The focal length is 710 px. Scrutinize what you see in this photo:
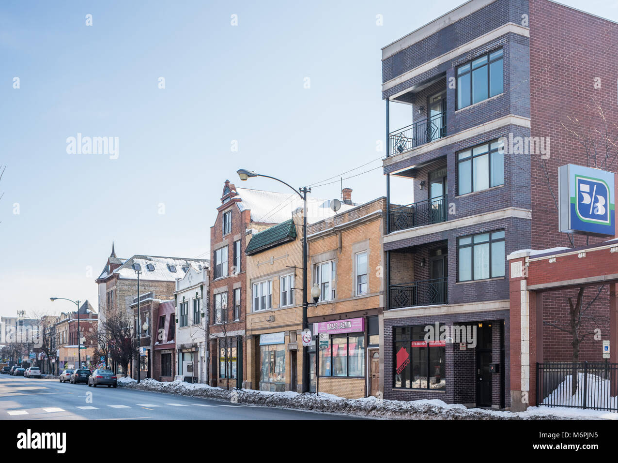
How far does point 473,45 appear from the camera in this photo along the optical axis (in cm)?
2673

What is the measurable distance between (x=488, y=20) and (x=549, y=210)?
24.2 ft

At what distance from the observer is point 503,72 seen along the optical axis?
2544 centimetres

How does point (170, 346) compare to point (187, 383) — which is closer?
point (187, 383)

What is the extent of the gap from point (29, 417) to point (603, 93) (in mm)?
23830

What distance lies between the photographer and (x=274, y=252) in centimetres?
4125

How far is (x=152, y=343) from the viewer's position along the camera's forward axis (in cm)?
6394

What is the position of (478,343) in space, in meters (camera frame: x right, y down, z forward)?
(6.40, 4.24, 26.79)

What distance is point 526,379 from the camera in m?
22.0

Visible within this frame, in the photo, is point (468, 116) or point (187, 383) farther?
point (187, 383)

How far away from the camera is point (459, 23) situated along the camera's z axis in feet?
90.6

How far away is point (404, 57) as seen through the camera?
1207 inches

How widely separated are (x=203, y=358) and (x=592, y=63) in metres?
34.7

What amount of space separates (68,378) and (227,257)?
26919 mm

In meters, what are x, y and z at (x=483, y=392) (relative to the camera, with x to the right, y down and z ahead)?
(6.47, 5.97, 26.33)

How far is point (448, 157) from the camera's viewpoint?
27.7 meters

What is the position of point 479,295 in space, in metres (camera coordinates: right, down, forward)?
(6.09, 2.30, 25.42)

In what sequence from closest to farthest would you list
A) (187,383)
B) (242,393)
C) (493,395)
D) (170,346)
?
(493,395) < (242,393) < (187,383) < (170,346)

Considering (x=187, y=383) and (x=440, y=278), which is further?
(x=187, y=383)

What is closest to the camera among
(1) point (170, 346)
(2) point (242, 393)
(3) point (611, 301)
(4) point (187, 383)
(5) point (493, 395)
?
(3) point (611, 301)

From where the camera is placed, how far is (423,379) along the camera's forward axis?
92.4 ft

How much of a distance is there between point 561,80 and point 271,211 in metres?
24.6
